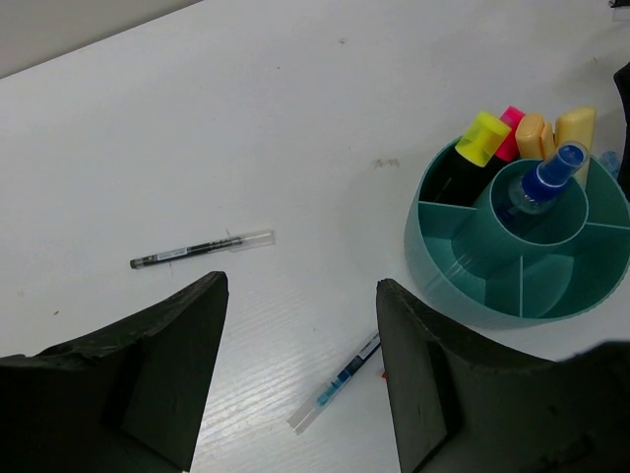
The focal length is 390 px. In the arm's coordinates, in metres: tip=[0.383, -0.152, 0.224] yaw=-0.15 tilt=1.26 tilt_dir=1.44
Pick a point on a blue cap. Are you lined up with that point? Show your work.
Blue cap: pixel (545, 181)
Going straight down, the gripper lands at: (323, 344)
Gap right in the image ≈ 0.141 m
Gap up in the image ≈ 0.081 m
Image right, in the arm's axes = (cos(yaw), sin(yaw)) = (cos(-0.15), sin(-0.15)) = (0.989, -0.149)
Image up, in the arm's axes = (-sin(yaw), cos(yaw)) = (0.149, 0.989)
Move = gap right · image right + gap up · image up = 0.141 · (0.989, -0.149) + 0.081 · (0.149, 0.989) = (0.152, 0.059) m
Target = tip + move = (0.383, -0.152) + (0.152, 0.059) = (0.535, -0.093) m
Distance to move = √(0.152² + 0.059²) = 0.163 m
Lined up (within 0.02 m)? 0.163 ≥ 0.02, so no
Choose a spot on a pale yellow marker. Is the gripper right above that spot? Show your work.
Pale yellow marker: pixel (576, 123)
Going straight down, the gripper lands at: (323, 344)
Gap right in the image ≈ 0.177 m
Gap up in the image ≈ 0.130 m
Image right, in the arm's axes = (cos(yaw), sin(yaw)) = (cos(-0.15), sin(-0.15)) = (0.989, -0.149)
Image up, in the arm's axes = (-sin(yaw), cos(yaw)) = (0.149, 0.989)
Move = gap right · image right + gap up · image up = 0.177 · (0.989, -0.149) + 0.130 · (0.149, 0.989) = (0.194, 0.102) m
Target = tip + move = (0.383, -0.152) + (0.194, 0.102) = (0.577, -0.050) m
Distance to move = √(0.194² + 0.102²) = 0.219 m
Lined up (within 0.02 m)? 0.219 ≥ 0.02, so no
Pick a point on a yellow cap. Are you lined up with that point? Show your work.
Yellow cap: pixel (488, 132)
Going straight down, the gripper lands at: (323, 344)
Gap right in the image ≈ 0.123 m
Gap up in the image ≈ 0.133 m
Image right, in the arm's axes = (cos(yaw), sin(yaw)) = (cos(-0.15), sin(-0.15)) = (0.989, -0.149)
Image up, in the arm's axes = (-sin(yaw), cos(yaw)) = (0.149, 0.989)
Move = gap right · image right + gap up · image up = 0.123 · (0.989, -0.149) + 0.133 · (0.149, 0.989) = (0.141, 0.113) m
Target = tip + move = (0.383, -0.152) + (0.141, 0.113) = (0.524, -0.039) m
Distance to move = √(0.141² + 0.113²) = 0.181 m
Lined up (within 0.02 m)? 0.181 ≥ 0.02, so no
